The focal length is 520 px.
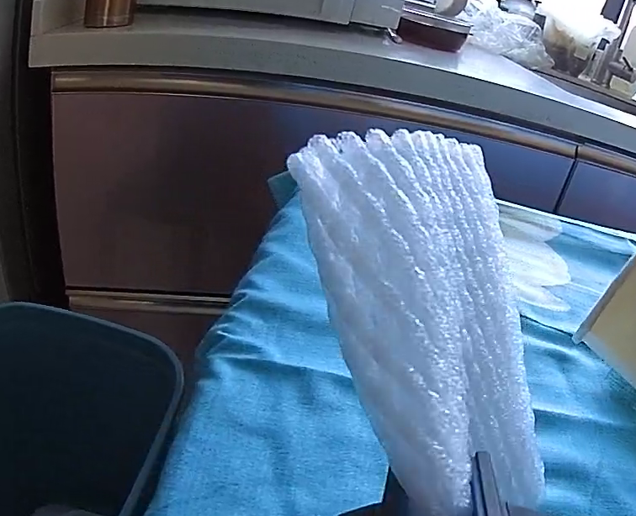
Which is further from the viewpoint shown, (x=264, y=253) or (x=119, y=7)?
(x=119, y=7)

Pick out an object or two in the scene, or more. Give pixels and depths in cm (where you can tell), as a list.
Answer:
- blue bin [11, 459]: 35.3 cm
- white foam net sleeve [424, 331]
- blue tablecloth [262, 451]: 20.3 cm

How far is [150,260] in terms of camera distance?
2.371 feet

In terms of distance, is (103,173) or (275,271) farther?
(103,173)

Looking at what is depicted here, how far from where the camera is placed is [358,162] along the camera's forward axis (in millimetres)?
109

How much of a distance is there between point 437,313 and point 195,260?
0.656 m

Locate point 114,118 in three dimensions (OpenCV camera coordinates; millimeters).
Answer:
(-262, -179, 607)

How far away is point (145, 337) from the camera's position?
32.5 centimetres

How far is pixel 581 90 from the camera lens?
99.2 cm

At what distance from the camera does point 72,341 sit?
33.7cm

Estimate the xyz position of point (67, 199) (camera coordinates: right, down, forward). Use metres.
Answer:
(-0.349, -0.090, 0.657)

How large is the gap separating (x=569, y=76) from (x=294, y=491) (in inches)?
45.19

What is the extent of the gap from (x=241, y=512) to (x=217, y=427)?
4.2cm

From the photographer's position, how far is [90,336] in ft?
1.095

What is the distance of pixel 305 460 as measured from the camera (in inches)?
7.95

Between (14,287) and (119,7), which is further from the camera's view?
(14,287)

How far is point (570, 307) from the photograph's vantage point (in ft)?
1.107

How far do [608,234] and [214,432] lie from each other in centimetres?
40.5
